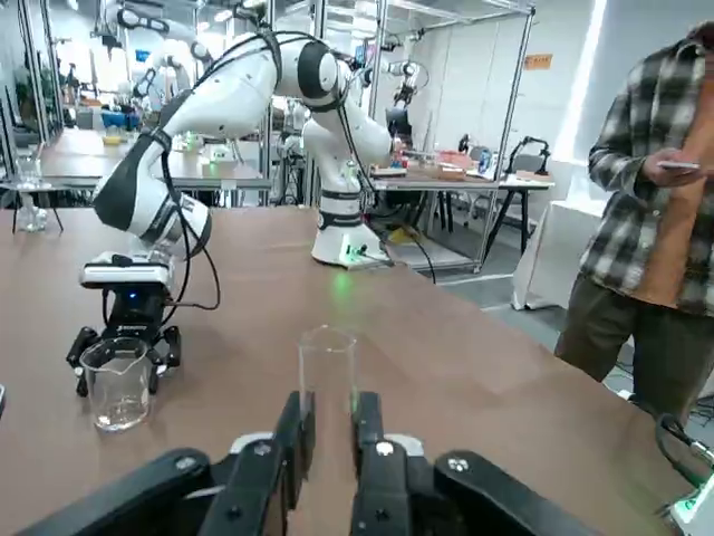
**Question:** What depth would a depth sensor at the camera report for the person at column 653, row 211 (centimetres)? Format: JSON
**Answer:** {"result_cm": 100.9}

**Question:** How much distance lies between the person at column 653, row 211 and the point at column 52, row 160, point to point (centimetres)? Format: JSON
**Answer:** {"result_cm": 280.4}

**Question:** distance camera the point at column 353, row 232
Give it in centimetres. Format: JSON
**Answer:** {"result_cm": 122.6}

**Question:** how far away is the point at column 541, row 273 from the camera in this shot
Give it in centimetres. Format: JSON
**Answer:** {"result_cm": 291.9}

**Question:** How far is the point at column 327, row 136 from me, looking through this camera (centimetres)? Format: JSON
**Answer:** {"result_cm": 111.5}

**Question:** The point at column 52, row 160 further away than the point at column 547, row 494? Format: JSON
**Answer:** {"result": true}

